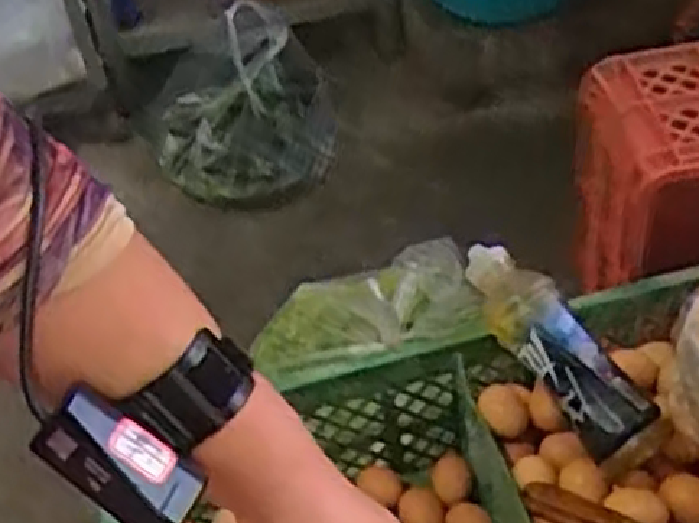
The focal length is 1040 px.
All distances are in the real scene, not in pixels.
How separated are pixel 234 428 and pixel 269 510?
0.136 feet

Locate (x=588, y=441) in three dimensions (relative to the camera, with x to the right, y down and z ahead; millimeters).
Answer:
(197, 148, 845)

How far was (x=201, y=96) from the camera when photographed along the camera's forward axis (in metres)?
1.828

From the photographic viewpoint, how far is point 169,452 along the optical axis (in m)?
0.438

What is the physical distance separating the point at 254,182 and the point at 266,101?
140 millimetres

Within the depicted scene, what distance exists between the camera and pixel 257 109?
178.1 centimetres

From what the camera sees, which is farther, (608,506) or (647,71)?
(647,71)

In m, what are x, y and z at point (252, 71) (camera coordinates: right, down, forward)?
(-0.167, -0.325, 1.793)

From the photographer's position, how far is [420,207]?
1867 millimetres

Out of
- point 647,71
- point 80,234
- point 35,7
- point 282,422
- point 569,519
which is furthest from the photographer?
point 35,7

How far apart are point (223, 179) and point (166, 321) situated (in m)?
1.366

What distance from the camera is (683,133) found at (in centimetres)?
97.1

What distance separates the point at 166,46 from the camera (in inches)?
73.11

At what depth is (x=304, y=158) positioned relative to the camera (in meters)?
1.817

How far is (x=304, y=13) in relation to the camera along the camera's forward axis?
6.708 feet

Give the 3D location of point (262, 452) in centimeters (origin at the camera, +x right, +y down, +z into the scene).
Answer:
(-3.9, 8.5, 46.1)

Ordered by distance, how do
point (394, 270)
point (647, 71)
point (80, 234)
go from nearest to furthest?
point (80, 234) → point (647, 71) → point (394, 270)

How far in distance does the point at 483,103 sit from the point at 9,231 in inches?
65.13

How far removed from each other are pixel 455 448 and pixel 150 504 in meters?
0.627

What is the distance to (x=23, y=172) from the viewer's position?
0.428 m

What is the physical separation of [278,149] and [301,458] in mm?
1371

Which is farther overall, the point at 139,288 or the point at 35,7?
the point at 35,7

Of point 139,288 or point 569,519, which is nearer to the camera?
point 139,288
